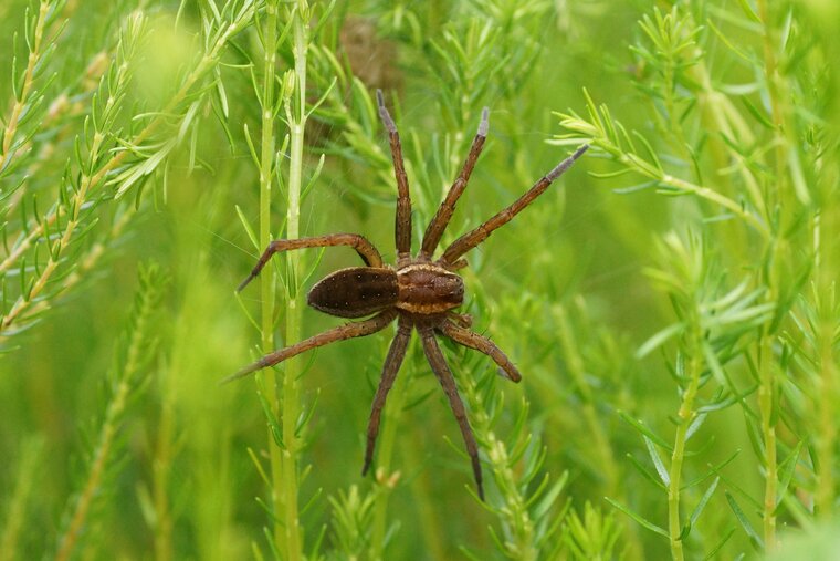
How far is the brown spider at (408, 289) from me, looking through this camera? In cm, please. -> 15.0
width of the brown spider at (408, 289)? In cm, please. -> 4.3
